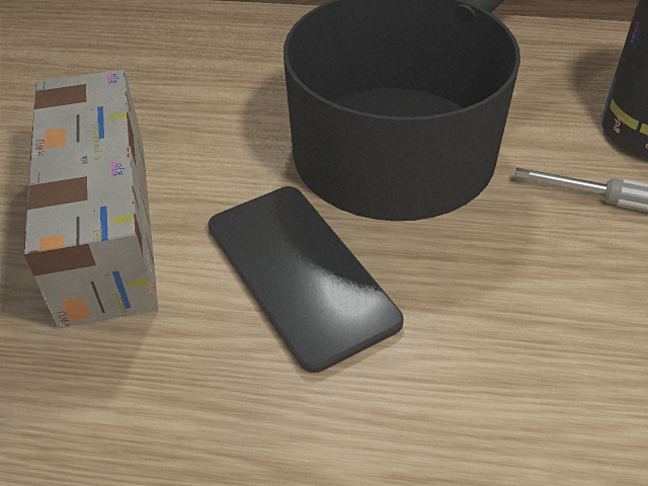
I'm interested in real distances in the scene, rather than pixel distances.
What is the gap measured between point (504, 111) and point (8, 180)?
0.385m

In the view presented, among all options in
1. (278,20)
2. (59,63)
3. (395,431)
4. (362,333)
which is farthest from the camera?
(278,20)

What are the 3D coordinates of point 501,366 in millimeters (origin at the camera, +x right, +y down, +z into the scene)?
(110, 76, 462)

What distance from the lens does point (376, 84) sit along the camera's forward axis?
654 millimetres

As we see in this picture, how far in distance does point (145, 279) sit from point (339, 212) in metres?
0.159

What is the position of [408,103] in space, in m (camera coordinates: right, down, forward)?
(0.073, -0.120, 0.642)

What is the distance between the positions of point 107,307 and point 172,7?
0.404 metres

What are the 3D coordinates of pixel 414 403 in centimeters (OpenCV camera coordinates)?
(5.4, 9.6, 44.5)

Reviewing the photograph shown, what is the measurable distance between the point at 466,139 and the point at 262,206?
0.156 metres

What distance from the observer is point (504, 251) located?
1.730 ft

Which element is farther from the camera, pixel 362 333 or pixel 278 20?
pixel 278 20

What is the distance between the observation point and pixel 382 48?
0.629 m

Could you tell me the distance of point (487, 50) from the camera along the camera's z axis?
1.907 feet

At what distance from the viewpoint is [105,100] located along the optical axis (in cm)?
53.5

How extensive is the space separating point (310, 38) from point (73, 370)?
1.001 feet

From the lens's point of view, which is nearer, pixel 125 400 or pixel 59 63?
pixel 125 400

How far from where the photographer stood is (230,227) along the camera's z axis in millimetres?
537

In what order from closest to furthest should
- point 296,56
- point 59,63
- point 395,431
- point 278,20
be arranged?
point 395,431 → point 296,56 → point 59,63 → point 278,20

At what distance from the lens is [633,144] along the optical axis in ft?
1.912

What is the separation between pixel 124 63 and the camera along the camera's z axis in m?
0.700

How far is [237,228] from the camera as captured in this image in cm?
53.6

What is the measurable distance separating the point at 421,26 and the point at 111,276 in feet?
1.069
